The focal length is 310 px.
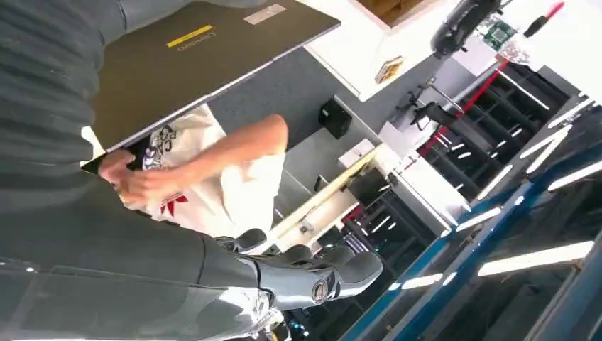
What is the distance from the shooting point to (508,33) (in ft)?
2.606

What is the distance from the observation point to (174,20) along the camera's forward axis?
0.490 m

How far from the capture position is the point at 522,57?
812 mm

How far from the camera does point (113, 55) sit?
0.443 m

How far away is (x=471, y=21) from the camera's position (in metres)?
0.703
